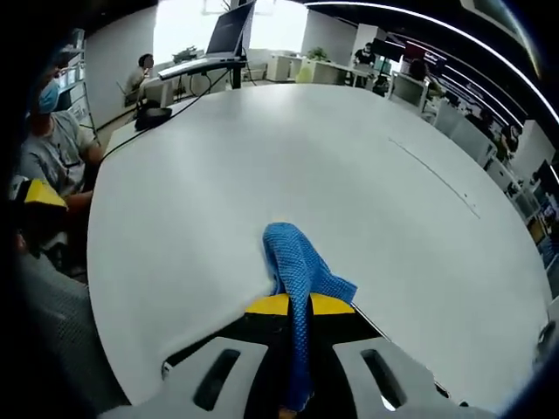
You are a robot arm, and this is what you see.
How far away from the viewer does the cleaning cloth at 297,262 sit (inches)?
4.2

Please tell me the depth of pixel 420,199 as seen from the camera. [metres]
0.229

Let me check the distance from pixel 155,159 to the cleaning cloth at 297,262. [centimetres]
26.5

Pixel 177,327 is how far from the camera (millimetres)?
100

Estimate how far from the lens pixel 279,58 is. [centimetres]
295.2

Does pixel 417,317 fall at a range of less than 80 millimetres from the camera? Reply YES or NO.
NO

